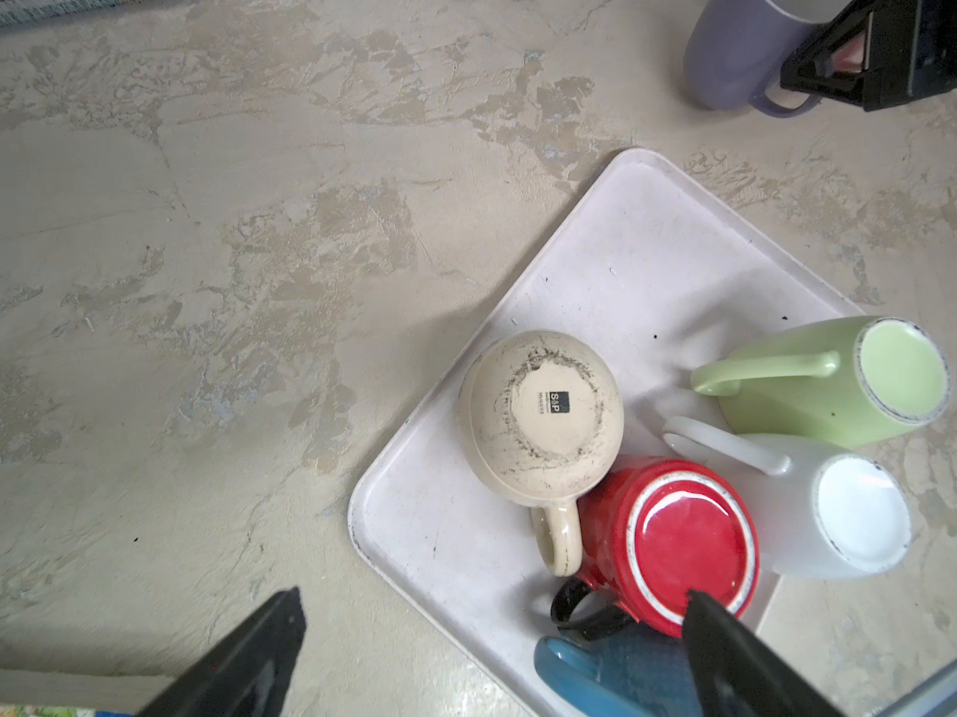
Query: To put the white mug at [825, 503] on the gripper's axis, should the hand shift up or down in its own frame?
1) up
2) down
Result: 2
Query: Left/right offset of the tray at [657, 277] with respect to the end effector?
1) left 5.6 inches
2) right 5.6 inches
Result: 2
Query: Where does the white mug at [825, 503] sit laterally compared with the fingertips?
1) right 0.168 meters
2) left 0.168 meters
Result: 1
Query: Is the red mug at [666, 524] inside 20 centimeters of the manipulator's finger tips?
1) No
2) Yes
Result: 2
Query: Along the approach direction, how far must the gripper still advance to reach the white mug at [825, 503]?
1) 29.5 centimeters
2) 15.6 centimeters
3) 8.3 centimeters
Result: 3
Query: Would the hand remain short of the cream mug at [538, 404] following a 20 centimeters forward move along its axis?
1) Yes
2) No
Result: 2
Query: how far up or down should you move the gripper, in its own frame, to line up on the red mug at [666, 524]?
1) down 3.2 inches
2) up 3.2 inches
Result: 1
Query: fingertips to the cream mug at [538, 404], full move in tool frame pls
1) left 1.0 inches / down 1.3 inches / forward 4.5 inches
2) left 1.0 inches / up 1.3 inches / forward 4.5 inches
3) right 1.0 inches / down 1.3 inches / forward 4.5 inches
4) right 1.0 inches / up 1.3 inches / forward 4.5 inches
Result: 3
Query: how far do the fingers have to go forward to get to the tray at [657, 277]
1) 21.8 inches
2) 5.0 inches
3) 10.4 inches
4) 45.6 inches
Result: 3
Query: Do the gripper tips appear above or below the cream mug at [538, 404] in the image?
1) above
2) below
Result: 2
